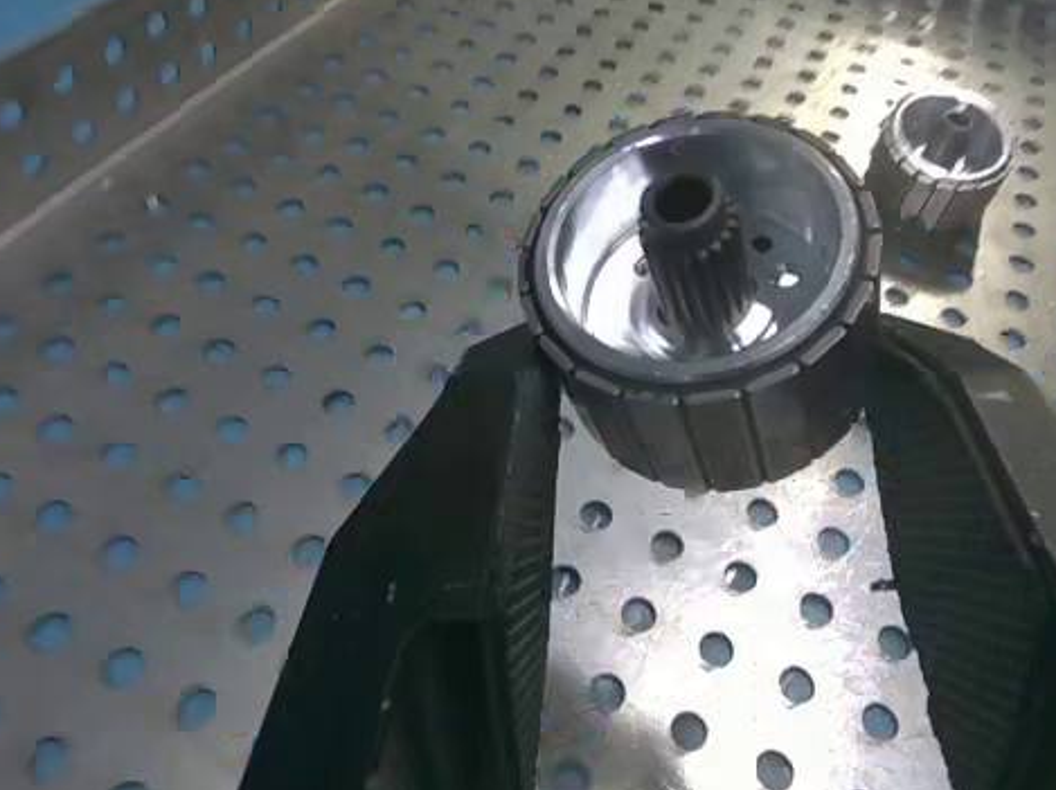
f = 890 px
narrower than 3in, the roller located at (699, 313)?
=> yes
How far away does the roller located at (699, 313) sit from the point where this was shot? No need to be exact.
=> 0.09m
